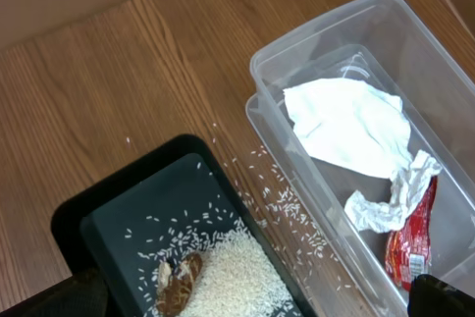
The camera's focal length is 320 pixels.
### In this picture, how far from the camera is the black tray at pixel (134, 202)?
about 379 mm

### sideways offset the red wrapper vs gripper
right: 167 mm

### how far sideways is the black tray from the tool tip
left: 148 mm

### Moving forward 90 mm along where it's aimed, does the hand stay short of the red wrapper? (yes/no)
yes

